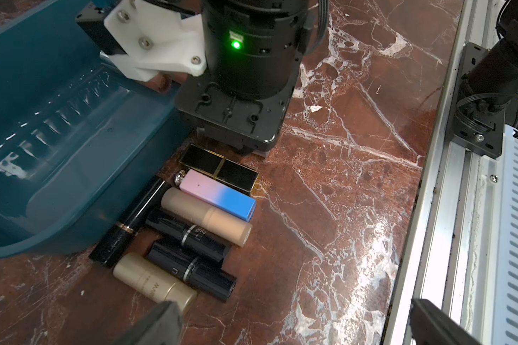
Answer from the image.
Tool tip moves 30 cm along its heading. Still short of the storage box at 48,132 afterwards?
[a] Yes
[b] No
b
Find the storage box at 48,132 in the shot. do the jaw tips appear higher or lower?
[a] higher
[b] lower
b
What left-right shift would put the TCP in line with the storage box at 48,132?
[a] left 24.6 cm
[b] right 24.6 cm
a
